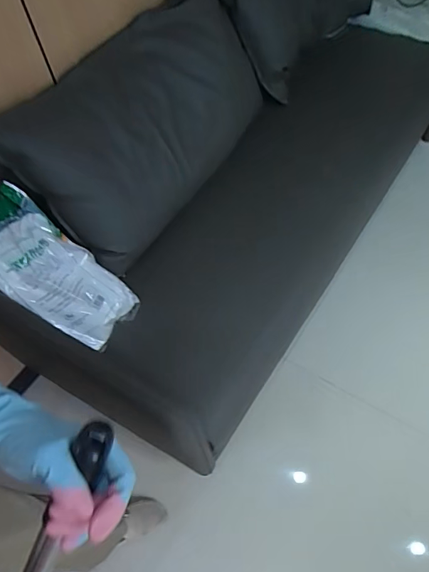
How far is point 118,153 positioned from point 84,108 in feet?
0.375

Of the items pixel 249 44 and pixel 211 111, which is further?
pixel 249 44

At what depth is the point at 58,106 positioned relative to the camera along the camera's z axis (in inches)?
40.58

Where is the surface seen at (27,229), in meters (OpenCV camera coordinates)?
(-0.354, -0.093, 0.880)

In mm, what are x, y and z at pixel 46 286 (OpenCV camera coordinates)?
(-325, 16, 868)

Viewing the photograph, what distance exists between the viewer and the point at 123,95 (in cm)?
103.8

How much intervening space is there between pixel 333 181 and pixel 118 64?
0.622 meters

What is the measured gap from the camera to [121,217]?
97.7cm

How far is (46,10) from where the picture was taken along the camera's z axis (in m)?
1.055

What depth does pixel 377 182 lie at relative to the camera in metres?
1.393

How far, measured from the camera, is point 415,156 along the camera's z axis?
1953 millimetres

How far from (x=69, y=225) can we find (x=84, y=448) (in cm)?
70.1

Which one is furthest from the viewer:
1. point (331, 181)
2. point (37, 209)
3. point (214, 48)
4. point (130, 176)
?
point (331, 181)

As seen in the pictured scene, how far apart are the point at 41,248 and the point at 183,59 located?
564 millimetres

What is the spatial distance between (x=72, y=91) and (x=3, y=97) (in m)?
0.138

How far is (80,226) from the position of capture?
960 mm

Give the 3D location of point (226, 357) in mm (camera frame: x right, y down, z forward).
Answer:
(29, 180, 986)

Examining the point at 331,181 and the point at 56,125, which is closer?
the point at 56,125

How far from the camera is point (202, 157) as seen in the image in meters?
1.116

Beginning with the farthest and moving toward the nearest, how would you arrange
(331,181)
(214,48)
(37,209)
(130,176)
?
(331,181)
(214,48)
(130,176)
(37,209)

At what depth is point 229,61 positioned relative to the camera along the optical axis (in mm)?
1146

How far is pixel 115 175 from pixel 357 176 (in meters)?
0.739

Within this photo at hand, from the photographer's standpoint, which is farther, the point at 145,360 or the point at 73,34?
the point at 73,34
